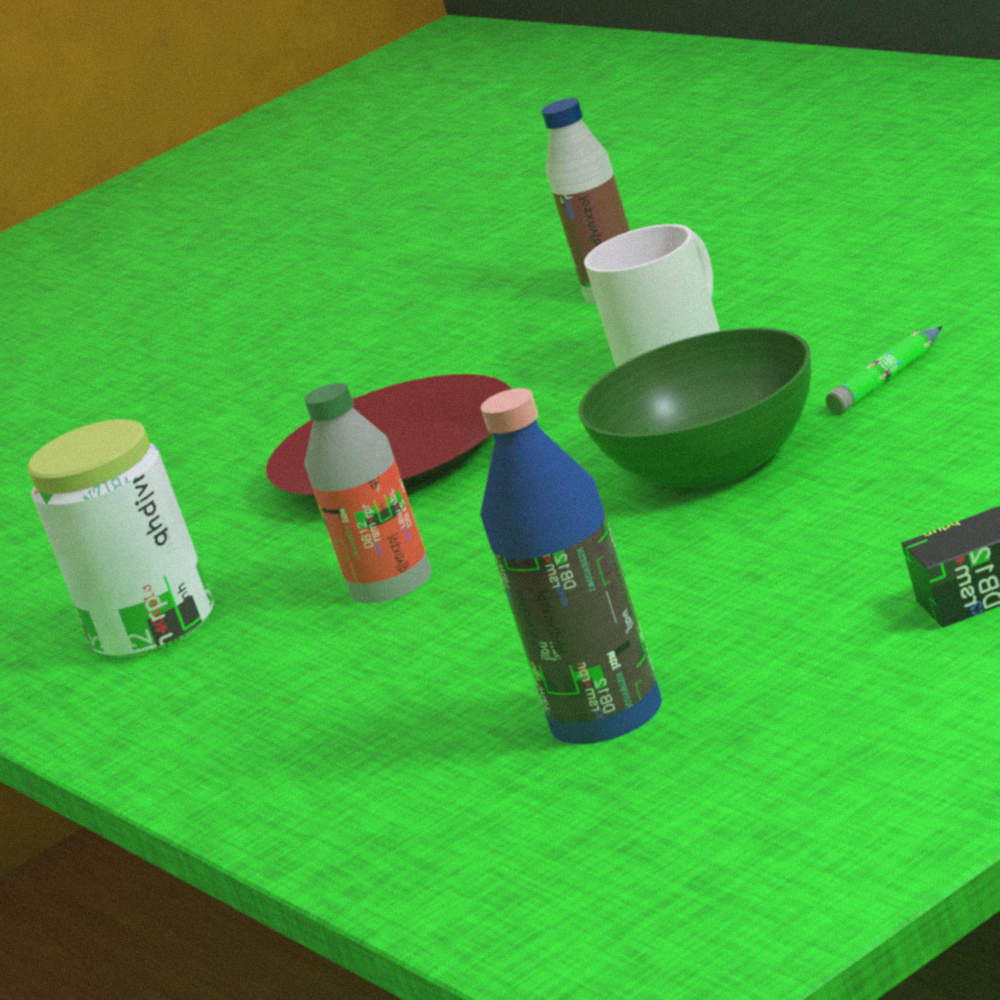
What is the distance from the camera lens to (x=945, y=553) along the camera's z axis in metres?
1.833

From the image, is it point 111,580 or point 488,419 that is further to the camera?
point 111,580

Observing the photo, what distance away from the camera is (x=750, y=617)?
192.4cm

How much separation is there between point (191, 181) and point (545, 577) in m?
1.435

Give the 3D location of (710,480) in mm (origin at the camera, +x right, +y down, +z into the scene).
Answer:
(139, -13, 2093)

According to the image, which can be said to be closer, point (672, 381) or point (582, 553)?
point (582, 553)

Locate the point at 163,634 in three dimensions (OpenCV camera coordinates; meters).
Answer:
(-0.226, 0.090, 2.127)

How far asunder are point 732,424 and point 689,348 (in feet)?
0.505

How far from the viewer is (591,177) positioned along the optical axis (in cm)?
244.7

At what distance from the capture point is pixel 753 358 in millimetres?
2179

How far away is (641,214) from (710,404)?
497 millimetres

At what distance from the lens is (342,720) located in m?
1.960

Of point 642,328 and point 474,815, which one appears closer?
point 474,815

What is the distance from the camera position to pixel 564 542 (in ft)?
5.861

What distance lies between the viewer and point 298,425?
2.444 metres

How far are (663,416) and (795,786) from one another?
1.682 feet

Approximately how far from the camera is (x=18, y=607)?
2.278 meters
